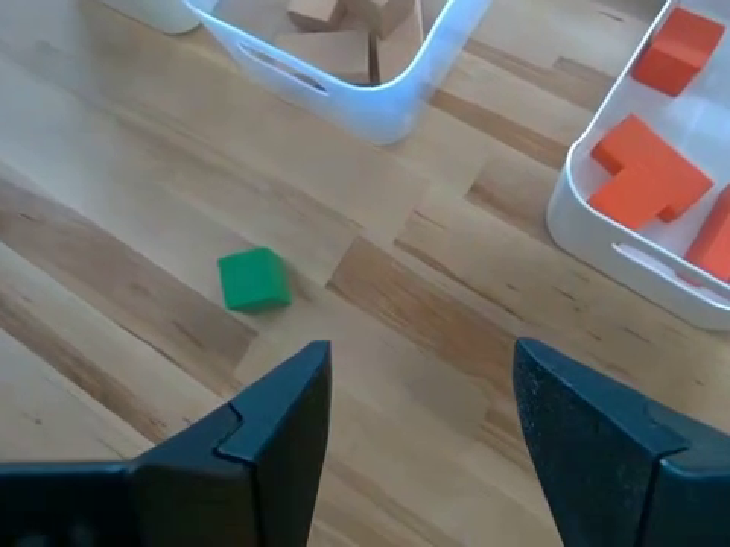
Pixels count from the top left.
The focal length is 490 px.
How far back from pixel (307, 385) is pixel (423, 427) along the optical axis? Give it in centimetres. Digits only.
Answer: 19.5
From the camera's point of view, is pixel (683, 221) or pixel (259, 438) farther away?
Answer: pixel (683, 221)
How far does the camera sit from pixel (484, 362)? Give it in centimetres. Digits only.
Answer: 27.9
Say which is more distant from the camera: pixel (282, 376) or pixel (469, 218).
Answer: pixel (469, 218)
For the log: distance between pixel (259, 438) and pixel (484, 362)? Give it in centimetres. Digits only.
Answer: 23.2
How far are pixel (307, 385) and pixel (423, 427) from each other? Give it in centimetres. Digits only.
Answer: 21.1
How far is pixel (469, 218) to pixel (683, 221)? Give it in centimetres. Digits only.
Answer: 12.2
